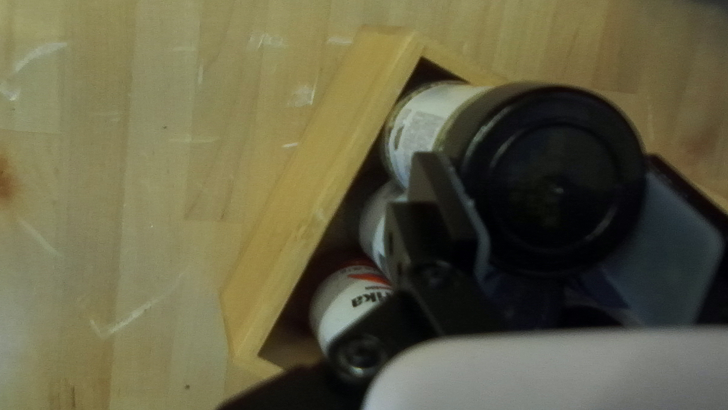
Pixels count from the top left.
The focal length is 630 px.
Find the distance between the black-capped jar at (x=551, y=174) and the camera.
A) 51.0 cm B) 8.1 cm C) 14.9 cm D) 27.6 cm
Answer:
C)
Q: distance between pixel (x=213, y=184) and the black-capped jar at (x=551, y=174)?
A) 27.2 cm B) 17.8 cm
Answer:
B)
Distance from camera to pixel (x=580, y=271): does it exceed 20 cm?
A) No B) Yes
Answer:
A)
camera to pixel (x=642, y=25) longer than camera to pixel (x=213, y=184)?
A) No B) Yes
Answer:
B)
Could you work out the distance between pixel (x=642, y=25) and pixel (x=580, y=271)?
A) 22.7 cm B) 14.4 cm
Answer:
A)
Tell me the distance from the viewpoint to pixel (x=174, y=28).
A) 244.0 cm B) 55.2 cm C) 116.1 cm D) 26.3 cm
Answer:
D)
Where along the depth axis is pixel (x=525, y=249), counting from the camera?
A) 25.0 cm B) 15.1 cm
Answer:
B)
